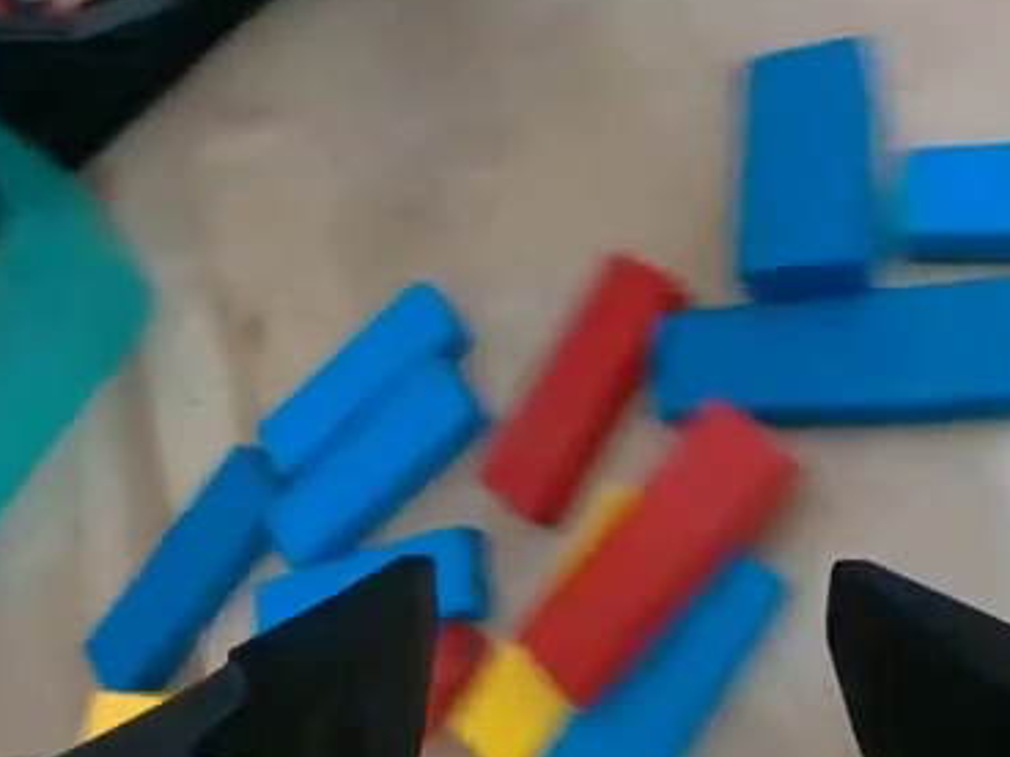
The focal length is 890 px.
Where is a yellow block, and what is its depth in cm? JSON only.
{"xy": [511, 711], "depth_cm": 21.8}
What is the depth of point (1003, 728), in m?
0.072
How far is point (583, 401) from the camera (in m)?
0.234
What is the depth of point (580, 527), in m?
0.239
